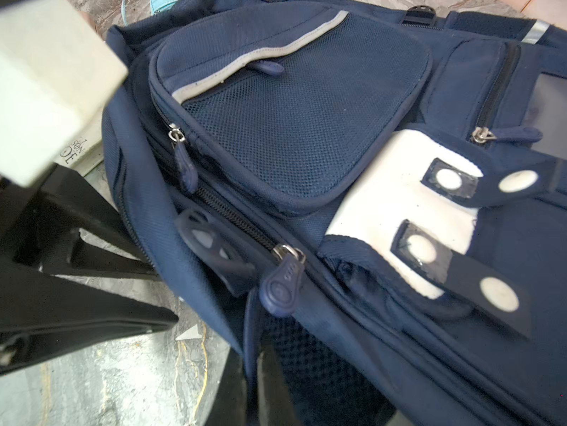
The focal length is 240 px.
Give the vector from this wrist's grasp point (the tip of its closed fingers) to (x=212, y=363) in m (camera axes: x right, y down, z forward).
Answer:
(-0.038, 0.054, 0.076)

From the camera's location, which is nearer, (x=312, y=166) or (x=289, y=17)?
(x=312, y=166)

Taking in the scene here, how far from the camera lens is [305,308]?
101 mm

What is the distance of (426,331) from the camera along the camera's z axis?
11.1cm

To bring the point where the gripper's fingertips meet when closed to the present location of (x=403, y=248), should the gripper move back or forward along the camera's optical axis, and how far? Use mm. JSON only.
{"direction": "forward", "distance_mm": 31}

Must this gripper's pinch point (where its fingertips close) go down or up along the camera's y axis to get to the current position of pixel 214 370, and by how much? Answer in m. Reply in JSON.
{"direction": "down", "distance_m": 0.058}

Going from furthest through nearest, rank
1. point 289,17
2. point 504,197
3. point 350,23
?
point 350,23, point 289,17, point 504,197

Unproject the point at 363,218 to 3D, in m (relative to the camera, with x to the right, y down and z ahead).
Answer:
(0.040, 0.003, 0.131)

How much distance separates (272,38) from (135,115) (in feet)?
0.401

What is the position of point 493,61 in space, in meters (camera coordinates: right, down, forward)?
(0.166, -0.115, 0.218)

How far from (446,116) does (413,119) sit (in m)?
0.022

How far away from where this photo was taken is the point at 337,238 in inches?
4.88

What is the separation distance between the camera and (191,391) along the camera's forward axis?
0.534ft

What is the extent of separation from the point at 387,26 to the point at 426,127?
0.111m

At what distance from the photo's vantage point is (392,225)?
0.437 feet

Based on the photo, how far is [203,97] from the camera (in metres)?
0.134

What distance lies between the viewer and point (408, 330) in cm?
11.1

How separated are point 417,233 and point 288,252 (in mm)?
69

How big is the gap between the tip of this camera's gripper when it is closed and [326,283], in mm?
44

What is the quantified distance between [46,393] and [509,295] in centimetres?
29.0

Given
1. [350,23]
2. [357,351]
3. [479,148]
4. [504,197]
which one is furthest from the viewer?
[350,23]

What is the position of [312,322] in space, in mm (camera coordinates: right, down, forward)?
(11, 42, 100)

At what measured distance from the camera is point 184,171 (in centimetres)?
11.0

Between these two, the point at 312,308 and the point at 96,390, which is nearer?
the point at 312,308

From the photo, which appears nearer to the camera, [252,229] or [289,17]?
[252,229]

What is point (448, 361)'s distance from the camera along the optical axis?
109 mm

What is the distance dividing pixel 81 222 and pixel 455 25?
1.127 feet
